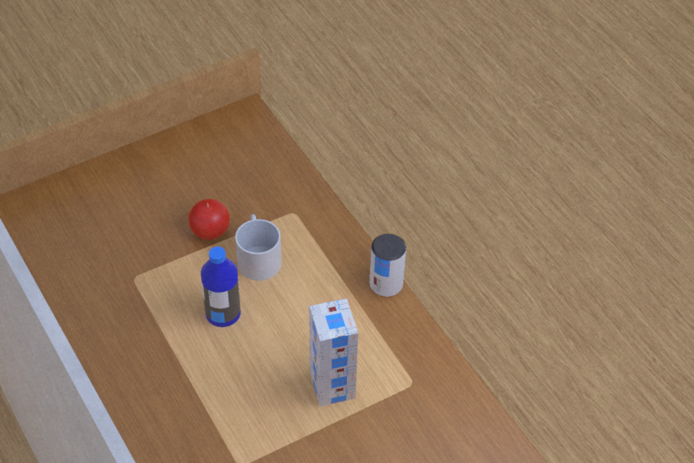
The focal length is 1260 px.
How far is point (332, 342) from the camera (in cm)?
216.1
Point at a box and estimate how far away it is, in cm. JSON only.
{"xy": [332, 351], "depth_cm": 218.3}
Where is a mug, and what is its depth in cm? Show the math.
Location: (258, 249)
Edges: (258, 219), (258, 280)
Size in pixels = 280 - 219 = 61 px
True size: about 12.0 cm
Distance from the camera = focal length * true size / size in pixels = 1260 * 12.0 / 61 = 247.9 cm
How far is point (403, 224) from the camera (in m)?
3.478
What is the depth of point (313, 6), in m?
4.057
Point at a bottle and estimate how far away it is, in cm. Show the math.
Location: (220, 289)
Edges: (202, 288), (238, 285)
Size in pixels = sqrt((238 - 202)^2 + (288 - 285)^2) = 36 px
True size: about 6.5 cm
Distance from the camera = focal length * true size / size in pixels = 1260 * 6.5 / 36 = 227.5 cm
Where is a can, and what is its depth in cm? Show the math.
Location: (387, 265)
Edges: (370, 264), (404, 266)
Size in pixels = sqrt((404 - 370)^2 + (266 - 264)^2) = 34 px
True size: about 6.5 cm
Distance from the camera = focal length * true size / size in pixels = 1260 * 6.5 / 34 = 240.9 cm
